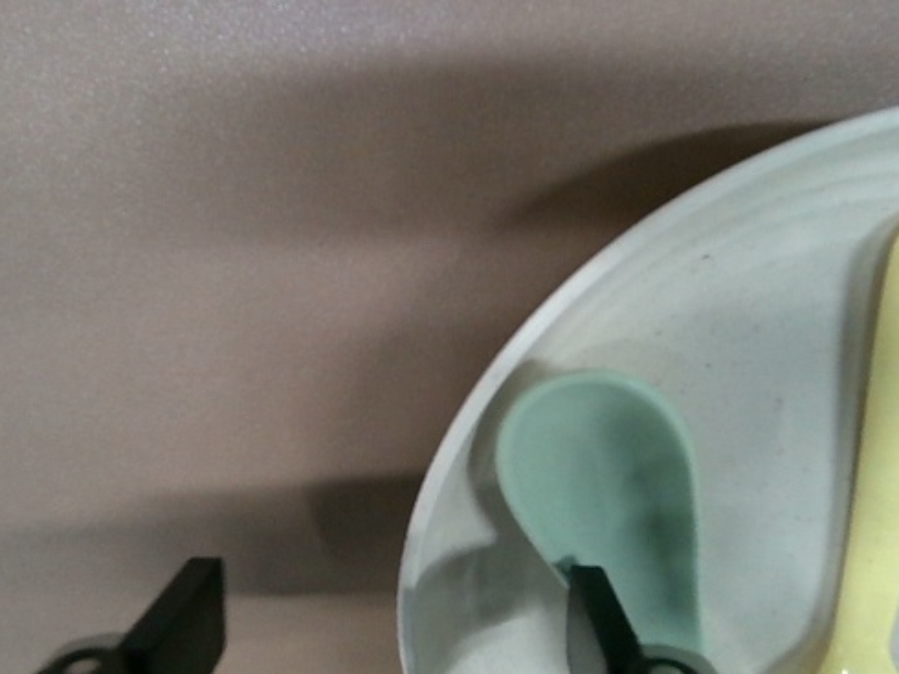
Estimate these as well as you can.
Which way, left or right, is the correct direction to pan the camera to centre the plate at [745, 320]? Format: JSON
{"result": "right"}
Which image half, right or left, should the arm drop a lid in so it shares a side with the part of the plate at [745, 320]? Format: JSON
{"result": "right"}
